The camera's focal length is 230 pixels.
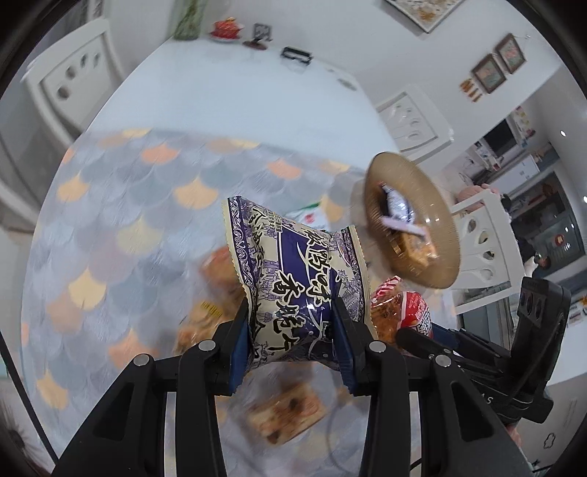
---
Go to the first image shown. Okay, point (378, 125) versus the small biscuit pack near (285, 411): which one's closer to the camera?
the small biscuit pack near (285, 411)
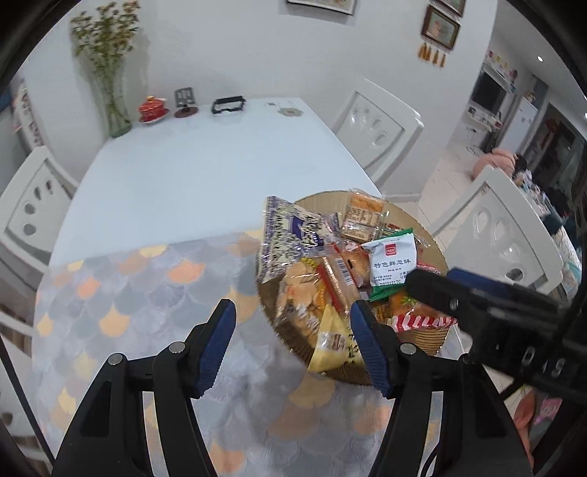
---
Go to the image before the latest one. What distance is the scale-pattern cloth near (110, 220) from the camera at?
roughly 19.7 centimeters
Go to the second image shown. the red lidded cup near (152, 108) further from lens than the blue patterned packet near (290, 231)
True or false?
true
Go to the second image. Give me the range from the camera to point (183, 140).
roughly 50.9 centimeters
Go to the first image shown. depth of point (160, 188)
roughly 23.7 centimeters
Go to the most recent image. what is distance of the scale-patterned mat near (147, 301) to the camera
roughly 25.6 centimeters
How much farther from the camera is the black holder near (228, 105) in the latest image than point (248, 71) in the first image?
18.2 centimeters
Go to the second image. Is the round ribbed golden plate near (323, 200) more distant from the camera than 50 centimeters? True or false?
false
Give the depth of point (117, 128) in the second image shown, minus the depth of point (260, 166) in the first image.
20.0 centimeters
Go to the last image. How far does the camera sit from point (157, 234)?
roughly 33.1 centimeters
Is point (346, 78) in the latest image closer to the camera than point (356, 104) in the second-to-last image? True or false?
false
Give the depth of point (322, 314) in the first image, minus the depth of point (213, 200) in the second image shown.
-28.2 centimeters
